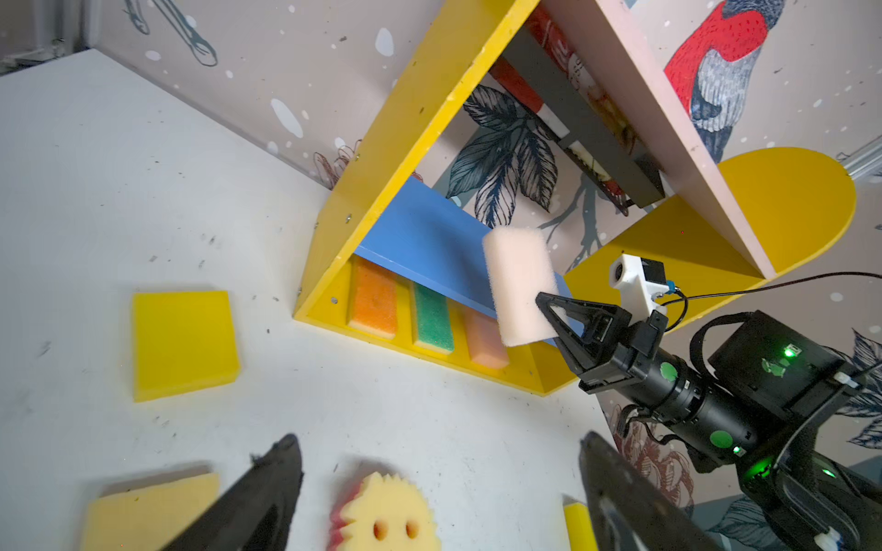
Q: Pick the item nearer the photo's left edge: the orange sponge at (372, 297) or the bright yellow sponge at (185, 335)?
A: The bright yellow sponge.
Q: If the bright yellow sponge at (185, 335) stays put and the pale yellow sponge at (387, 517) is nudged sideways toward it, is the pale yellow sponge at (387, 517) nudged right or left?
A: Left.
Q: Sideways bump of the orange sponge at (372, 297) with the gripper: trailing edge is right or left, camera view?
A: Right.
